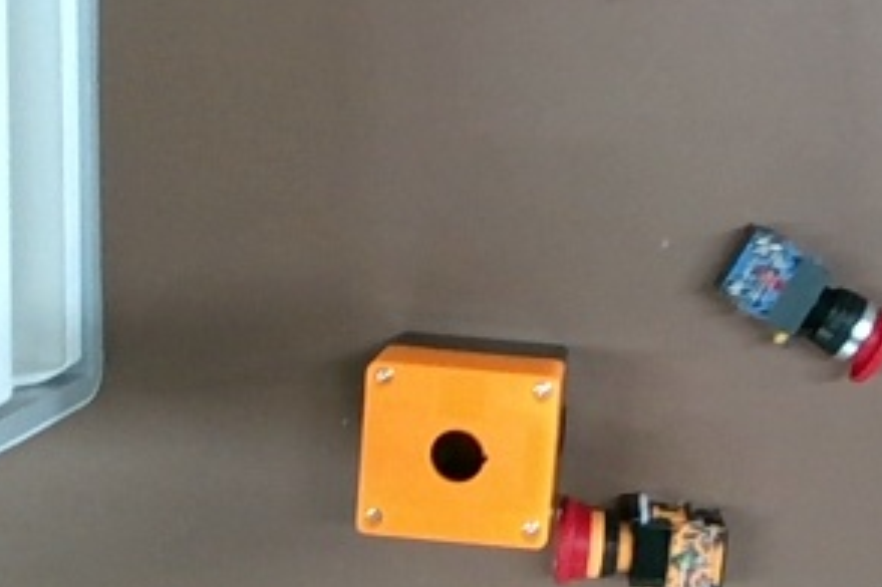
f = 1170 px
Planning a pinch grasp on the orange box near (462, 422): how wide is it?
To fit around the orange box near (462, 422), the fingers should spread 3.1 inches.
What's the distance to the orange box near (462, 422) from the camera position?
The estimated depth of the orange box near (462, 422) from the camera is 18.4 inches.
